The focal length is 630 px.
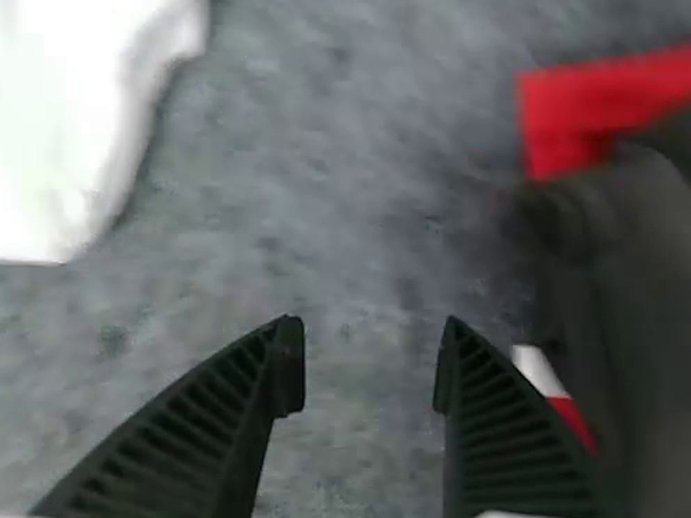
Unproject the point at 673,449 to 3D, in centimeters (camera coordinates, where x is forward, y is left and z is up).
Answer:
(13.7, -7.0, -4.1)

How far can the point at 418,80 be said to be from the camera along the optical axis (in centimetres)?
19.5

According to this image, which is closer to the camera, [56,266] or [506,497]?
[506,497]

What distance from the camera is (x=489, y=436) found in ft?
0.319

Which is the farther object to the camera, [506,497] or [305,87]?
[305,87]

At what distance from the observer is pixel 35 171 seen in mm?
189

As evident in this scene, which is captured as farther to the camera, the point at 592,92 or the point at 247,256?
the point at 247,256

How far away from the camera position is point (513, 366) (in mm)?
113

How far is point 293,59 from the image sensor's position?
192mm

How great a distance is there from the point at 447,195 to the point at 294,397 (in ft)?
0.314

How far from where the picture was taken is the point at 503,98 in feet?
0.649

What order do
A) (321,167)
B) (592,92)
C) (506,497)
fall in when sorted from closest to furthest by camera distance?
1. (506,497)
2. (592,92)
3. (321,167)

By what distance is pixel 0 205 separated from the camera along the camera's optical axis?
0.189m

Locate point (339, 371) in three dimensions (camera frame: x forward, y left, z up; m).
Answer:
(0.202, 0.002, -0.036)

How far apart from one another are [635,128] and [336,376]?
113mm

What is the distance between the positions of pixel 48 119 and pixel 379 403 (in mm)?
134

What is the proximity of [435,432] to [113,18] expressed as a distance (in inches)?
6.40

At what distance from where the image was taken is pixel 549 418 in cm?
10.0

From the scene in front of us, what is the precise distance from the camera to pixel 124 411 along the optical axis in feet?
0.649

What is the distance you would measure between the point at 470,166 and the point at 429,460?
9.6 cm

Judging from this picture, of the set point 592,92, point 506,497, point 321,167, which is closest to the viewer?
point 506,497

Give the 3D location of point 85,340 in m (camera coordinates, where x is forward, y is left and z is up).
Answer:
(0.195, 0.080, -0.025)

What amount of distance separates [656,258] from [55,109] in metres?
0.168
